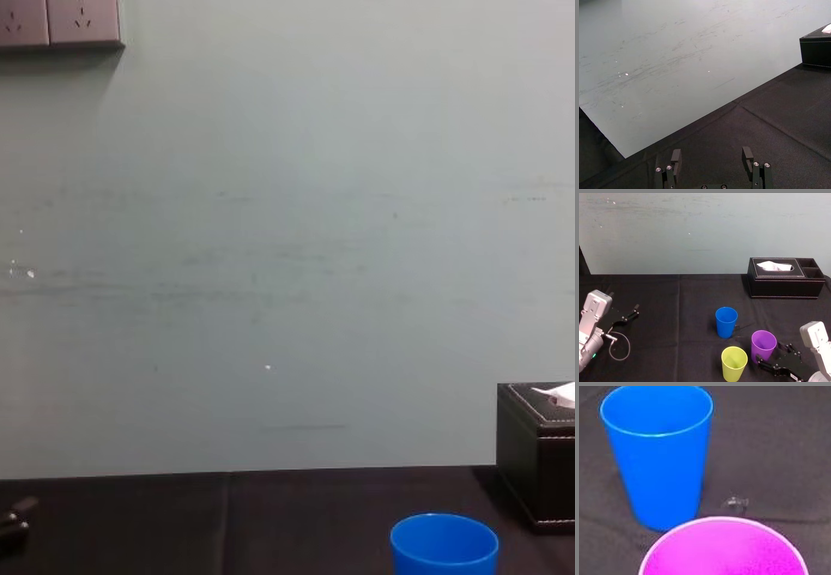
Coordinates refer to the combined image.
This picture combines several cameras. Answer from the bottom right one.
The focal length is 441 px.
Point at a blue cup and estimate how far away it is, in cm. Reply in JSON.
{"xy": [657, 450], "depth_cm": 23.7}
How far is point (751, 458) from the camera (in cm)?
35.1
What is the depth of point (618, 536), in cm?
28.9
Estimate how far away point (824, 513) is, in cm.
30.8
